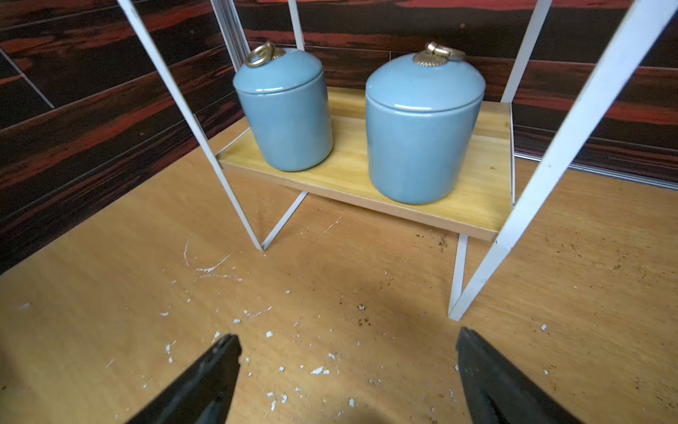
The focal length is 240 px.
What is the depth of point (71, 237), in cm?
43.9
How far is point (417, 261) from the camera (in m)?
0.34
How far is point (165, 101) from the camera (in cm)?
58.2
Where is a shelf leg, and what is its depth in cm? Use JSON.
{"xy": [152, 46], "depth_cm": 18.0}
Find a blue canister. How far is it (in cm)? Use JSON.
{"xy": [424, 92], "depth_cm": 13.8}
